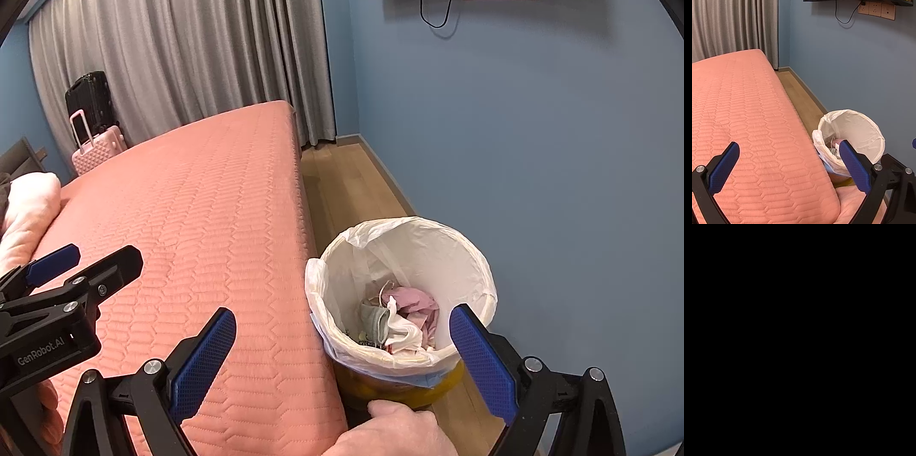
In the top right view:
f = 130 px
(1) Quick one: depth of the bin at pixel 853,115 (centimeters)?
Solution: 48.0
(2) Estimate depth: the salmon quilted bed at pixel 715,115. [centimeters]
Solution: 39.6
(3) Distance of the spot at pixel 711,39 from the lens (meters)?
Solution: 1.081
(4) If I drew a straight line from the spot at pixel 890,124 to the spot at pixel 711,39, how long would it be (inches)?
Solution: 78.7
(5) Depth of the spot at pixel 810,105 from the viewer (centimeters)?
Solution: 130.7
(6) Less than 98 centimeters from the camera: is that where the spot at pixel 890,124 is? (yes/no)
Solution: Yes.
